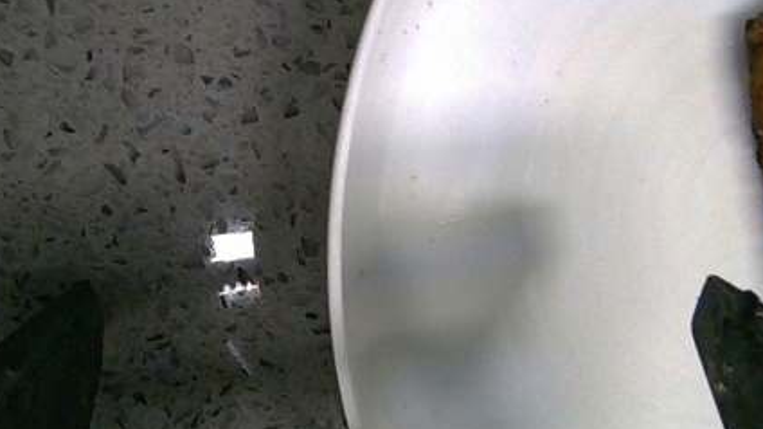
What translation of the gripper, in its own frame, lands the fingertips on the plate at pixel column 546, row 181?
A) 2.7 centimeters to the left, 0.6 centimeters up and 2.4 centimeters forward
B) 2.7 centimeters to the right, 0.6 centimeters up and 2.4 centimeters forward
B) 2.7 centimeters to the right, 0.6 centimeters up and 2.4 centimeters forward
